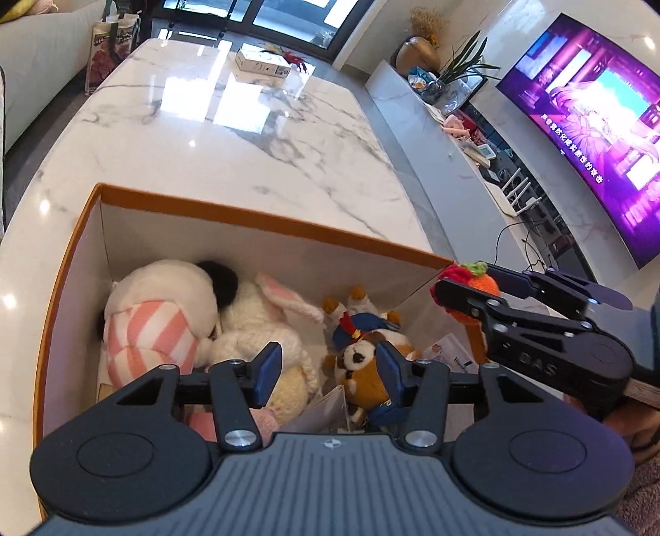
I'd like to know how much farther pixel (141, 80) is than pixel (302, 231) from where the camera is. No need to be exact.
17cm
What's the camera depth reading for pixel (562, 148)? No need to be exact.
96cm
Could you estimate how far pixel (358, 45) is from the camera? No need to be exact.
208cm
Range to pixel (184, 394)? No need to be exact.
9cm
Checking: how far is pixel (408, 330) from pixel (184, 394)? No need to be exact.
25cm
